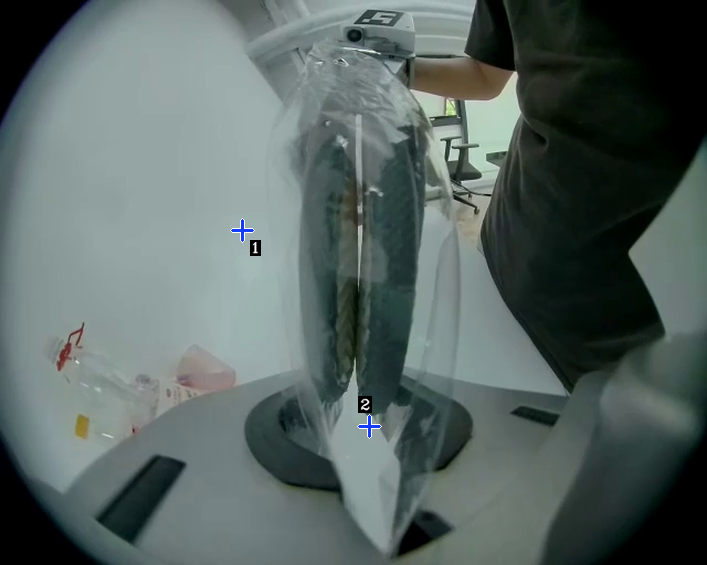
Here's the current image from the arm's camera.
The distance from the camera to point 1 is 49.2 cm.
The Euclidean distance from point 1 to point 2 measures 62.5 cm.
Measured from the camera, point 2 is 17.2 cm away.
